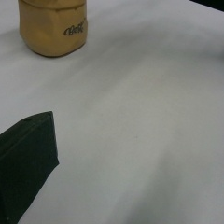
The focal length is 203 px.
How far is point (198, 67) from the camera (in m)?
0.299
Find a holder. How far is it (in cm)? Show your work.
Location: (53, 25)
Endpoints: (20, 28), (87, 28)
Apparent size = 87 − 20 = 67 px
Physical size ≈ 8.0 cm
Distance = focal length × physical size ÷ apparent size = 203 × 8.0 ÷ 67 = 24.2 cm
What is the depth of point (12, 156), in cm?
6.1
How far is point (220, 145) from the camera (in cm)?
20.6
